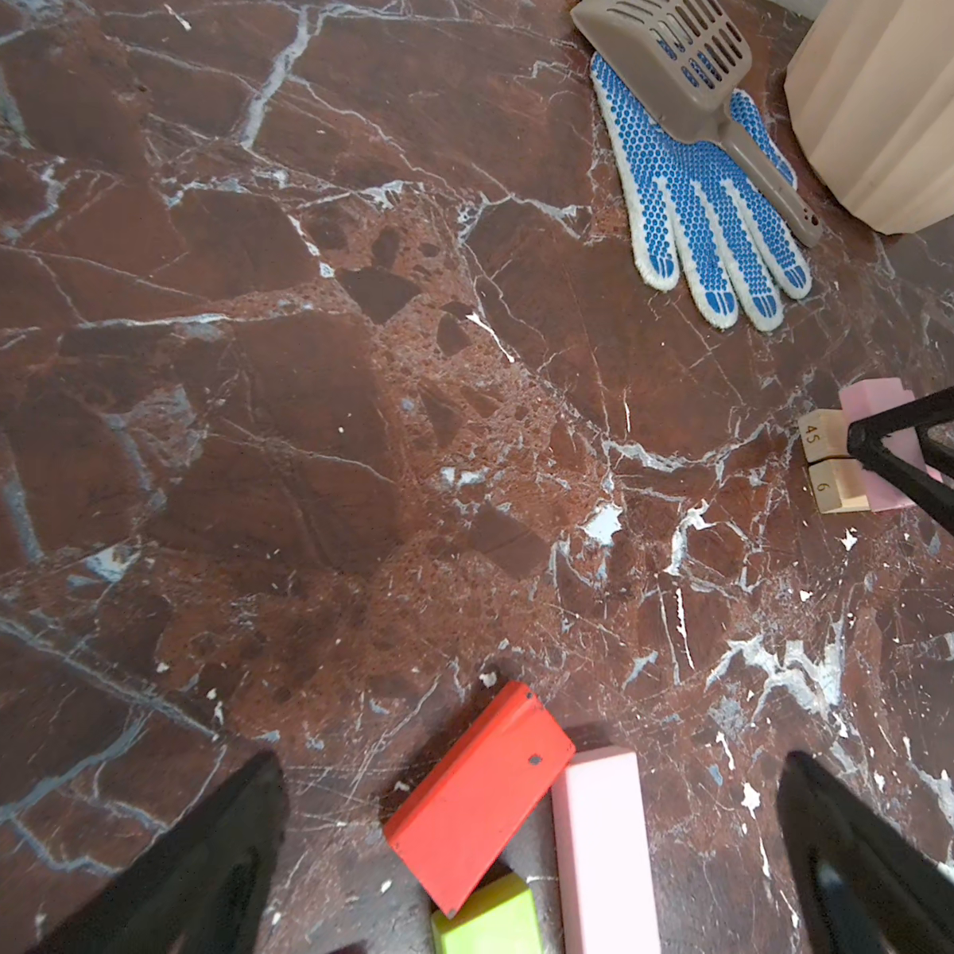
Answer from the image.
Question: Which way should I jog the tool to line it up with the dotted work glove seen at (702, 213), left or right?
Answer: Right

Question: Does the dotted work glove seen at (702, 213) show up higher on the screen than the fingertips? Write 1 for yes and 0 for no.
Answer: 1

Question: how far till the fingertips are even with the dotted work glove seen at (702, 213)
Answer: 271 mm

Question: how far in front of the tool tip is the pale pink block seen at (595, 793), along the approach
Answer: 58 mm

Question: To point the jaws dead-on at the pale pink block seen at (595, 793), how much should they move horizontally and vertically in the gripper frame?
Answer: Right by 23 mm and down by 87 mm

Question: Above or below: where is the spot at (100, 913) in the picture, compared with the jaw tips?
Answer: Below

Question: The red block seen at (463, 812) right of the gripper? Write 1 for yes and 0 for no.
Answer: 0

